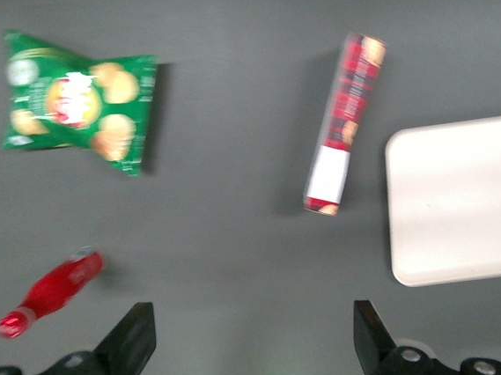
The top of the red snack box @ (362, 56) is 9.5cm above the work surface.
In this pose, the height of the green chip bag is 7.9cm.
